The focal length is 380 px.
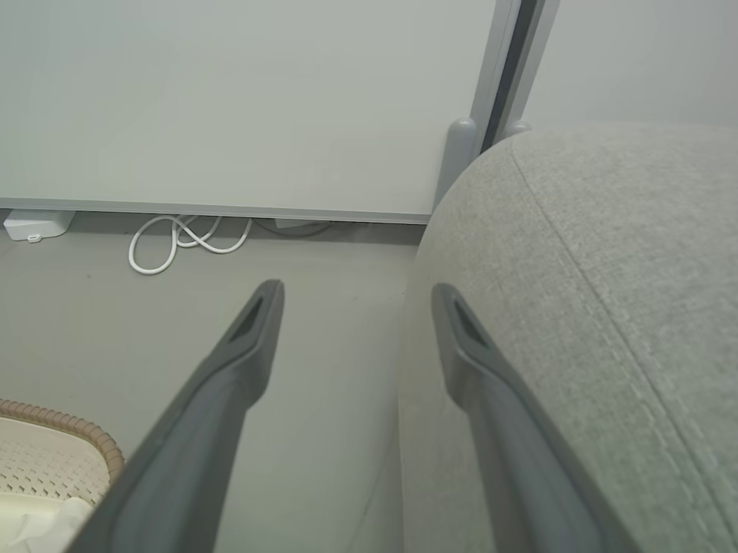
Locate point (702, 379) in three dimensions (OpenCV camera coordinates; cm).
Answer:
(9.0, 2.8, 10.0)

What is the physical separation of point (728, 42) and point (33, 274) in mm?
1048

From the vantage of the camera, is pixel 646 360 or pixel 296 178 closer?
pixel 646 360

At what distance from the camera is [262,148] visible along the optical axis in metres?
0.545

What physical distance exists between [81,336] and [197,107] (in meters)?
0.352

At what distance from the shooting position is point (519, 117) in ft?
1.734

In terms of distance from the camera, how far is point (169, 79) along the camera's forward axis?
1.567 feet

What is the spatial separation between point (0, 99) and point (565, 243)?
2.347ft

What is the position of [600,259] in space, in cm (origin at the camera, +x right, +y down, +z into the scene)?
(8.7, -0.6, 14.3)

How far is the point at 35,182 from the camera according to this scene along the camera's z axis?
570 millimetres

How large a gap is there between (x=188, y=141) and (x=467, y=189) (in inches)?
18.02

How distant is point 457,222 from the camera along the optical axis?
0.236 meters

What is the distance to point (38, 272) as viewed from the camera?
0.577 metres

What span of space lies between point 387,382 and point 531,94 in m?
0.433

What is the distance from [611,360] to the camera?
116 mm

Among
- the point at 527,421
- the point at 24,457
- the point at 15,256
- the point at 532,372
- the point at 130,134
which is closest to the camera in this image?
the point at 527,421

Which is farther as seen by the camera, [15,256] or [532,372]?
[15,256]

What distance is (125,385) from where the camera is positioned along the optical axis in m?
0.452

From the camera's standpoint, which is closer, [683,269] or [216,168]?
[683,269]

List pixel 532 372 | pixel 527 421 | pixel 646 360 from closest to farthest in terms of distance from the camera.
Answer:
pixel 527 421 < pixel 646 360 < pixel 532 372

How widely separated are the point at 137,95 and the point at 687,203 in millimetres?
596

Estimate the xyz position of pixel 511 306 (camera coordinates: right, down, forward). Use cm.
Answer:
(6.0, 1.3, 15.9)

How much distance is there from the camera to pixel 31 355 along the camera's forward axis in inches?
18.41
